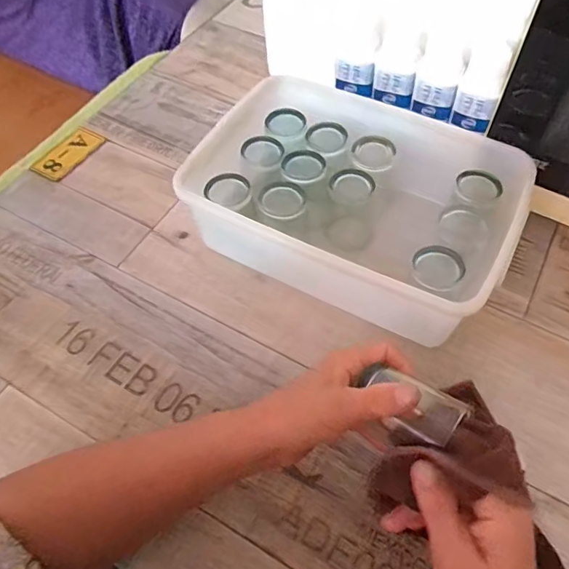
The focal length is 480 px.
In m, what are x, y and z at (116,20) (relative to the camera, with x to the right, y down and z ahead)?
(-0.308, -0.485, 0.900)

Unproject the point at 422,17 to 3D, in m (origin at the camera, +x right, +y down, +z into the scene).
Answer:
(0.147, -0.285, 0.511)

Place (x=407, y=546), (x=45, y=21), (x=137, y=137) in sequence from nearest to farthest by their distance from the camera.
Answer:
(x=407, y=546)
(x=137, y=137)
(x=45, y=21)

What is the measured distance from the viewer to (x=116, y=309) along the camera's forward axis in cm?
49.3

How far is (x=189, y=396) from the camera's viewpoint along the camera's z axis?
44.7cm

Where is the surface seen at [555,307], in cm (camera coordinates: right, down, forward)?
(27.9, 2.4, 48.7)

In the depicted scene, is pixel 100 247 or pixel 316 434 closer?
pixel 316 434

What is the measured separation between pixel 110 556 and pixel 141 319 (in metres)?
0.214

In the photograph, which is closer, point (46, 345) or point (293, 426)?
point (293, 426)

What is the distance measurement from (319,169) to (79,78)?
3.144 feet

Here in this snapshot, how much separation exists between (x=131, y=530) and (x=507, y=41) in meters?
0.546

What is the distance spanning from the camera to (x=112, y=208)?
0.565 m

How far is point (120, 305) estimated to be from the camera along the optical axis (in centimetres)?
49.4

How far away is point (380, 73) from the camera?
0.552 m

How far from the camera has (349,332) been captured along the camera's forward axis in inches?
19.37

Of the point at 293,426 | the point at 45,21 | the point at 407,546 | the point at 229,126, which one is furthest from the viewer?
the point at 45,21

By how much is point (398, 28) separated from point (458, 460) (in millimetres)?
455

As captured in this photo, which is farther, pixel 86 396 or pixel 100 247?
pixel 100 247

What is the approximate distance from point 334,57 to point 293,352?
1.150 ft

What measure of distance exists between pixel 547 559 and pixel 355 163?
1.278 ft

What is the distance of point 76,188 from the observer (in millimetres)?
588

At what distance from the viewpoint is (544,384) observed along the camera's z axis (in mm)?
454

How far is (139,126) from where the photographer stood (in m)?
0.652
